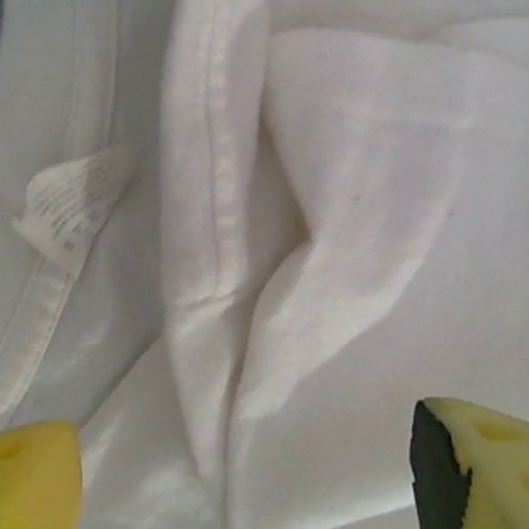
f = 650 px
Question: If you read the photo like a line of Hebrew text, does the cloth near (447, 131) come before or after the middle?
Answer: Before

Question: If the wrist turned the camera away from the cloth near (447, 131), would it be turning left or right?
Answer: Left

